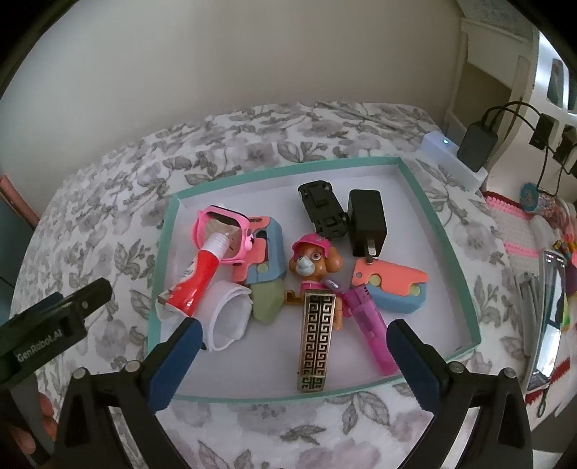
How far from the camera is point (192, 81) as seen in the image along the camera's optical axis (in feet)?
1.192

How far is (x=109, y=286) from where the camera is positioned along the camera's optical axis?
13.0 cm

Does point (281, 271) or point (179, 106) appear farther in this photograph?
point (179, 106)

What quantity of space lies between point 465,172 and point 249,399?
0.376 meters

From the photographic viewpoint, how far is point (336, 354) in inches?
6.72

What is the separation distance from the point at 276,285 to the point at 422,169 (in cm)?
26.5

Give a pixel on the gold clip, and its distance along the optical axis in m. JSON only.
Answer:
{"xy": [317, 339], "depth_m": 0.151}

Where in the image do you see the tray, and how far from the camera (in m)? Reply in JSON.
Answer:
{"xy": [428, 240], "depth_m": 0.210}

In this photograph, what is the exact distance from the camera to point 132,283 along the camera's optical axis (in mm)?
229

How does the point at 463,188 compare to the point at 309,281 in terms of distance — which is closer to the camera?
the point at 309,281

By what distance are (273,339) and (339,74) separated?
512mm

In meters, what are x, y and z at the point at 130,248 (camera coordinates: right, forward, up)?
(-0.231, 0.256, 0.009)

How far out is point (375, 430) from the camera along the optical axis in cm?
13.4

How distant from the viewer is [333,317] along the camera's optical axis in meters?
0.164

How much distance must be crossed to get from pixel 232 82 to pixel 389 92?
361mm

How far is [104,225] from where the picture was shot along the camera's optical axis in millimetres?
291

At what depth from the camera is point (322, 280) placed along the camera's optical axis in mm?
178

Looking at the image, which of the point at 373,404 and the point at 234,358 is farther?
the point at 234,358

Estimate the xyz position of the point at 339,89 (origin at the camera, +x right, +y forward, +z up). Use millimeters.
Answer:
(105, 388, 369)
